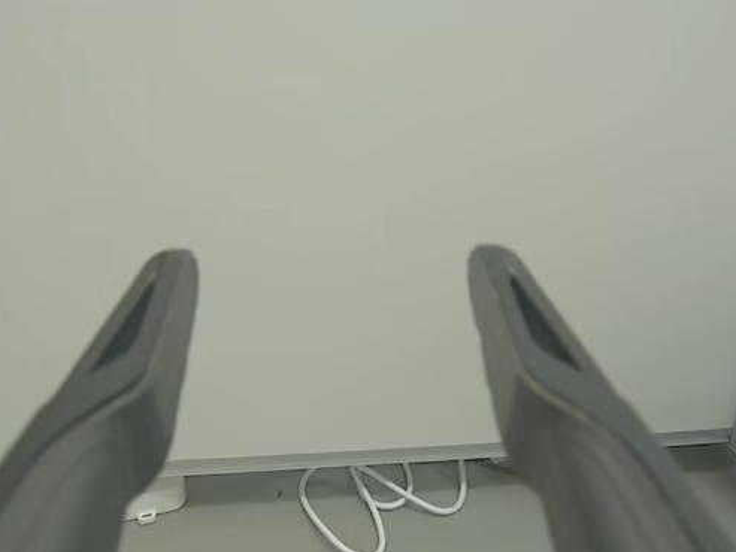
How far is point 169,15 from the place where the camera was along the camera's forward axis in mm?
602

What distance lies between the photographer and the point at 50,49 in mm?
600

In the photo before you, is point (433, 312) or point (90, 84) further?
point (433, 312)

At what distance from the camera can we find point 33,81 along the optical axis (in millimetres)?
610

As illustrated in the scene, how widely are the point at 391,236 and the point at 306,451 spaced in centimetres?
26.9

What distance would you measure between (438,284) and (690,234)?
0.273 m

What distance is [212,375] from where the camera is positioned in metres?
0.758

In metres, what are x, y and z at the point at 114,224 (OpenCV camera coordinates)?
(-0.237, -0.049, 0.676)

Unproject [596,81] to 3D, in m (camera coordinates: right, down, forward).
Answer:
(0.217, -0.186, 0.680)

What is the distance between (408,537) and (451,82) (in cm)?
49.7

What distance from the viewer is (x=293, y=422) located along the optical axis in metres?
0.801

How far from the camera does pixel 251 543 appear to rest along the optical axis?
810 mm

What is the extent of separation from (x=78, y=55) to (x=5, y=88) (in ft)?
0.230

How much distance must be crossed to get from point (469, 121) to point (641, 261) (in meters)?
0.252

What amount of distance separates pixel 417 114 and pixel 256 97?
0.150 meters

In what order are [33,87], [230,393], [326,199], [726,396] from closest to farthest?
[33,87], [326,199], [230,393], [726,396]

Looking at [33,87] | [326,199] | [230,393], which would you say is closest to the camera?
[33,87]

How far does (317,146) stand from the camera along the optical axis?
67.0cm

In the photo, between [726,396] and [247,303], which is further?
[726,396]

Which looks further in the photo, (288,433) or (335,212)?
(288,433)

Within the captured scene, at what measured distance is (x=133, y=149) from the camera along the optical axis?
25.47 inches

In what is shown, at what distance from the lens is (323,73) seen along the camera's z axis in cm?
64.2

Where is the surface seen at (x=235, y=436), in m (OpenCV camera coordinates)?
(-0.143, 0.172, 0.798)
